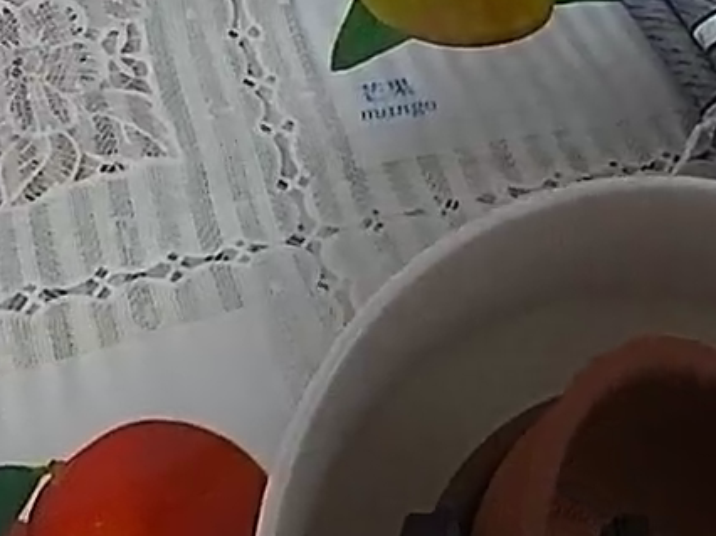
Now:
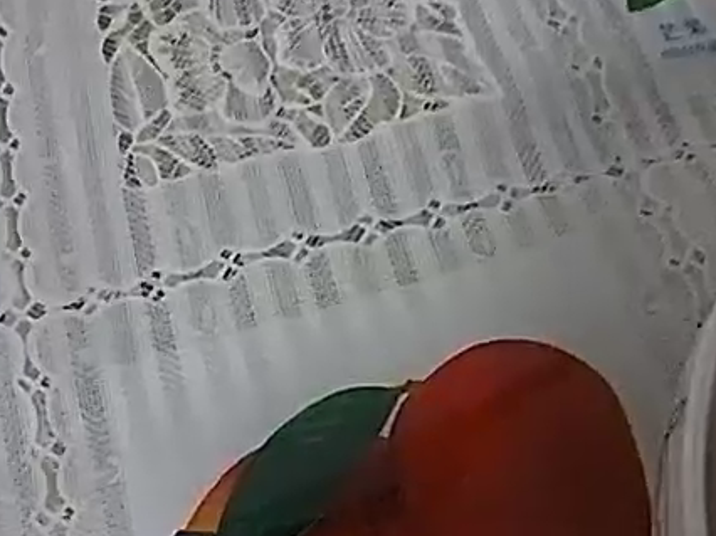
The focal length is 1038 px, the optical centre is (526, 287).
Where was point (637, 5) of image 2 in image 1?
[342, 64]
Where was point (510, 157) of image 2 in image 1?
[185, 223]
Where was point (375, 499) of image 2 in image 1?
out of view
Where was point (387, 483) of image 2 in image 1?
out of view
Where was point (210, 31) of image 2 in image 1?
out of view
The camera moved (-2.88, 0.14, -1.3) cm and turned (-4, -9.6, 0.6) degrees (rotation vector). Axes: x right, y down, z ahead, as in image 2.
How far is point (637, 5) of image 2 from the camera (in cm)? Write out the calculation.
Match in image 1: (342, 64)
Lens distortion: too large to triangulate
Estimated depth ≈ 22.6 cm
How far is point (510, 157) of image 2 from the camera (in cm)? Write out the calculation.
Match in image 1: (185, 223)
Lens distortion: too large to triangulate
Estimated depth ≈ 20.4 cm
